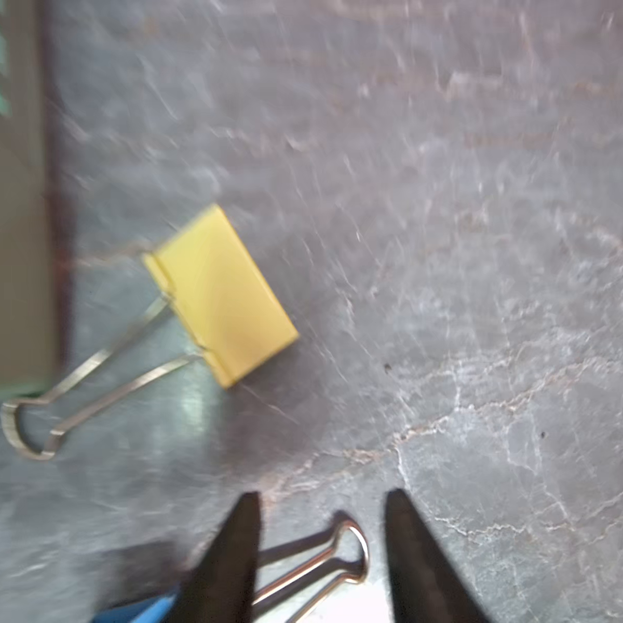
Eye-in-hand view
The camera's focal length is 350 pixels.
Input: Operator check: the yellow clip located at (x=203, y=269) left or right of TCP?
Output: left
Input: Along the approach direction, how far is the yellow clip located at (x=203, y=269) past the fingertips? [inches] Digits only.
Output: 2.0
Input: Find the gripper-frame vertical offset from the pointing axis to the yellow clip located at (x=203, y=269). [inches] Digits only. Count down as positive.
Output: -1.8
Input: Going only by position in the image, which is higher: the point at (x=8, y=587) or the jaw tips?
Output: the jaw tips
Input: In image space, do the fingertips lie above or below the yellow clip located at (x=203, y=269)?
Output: below
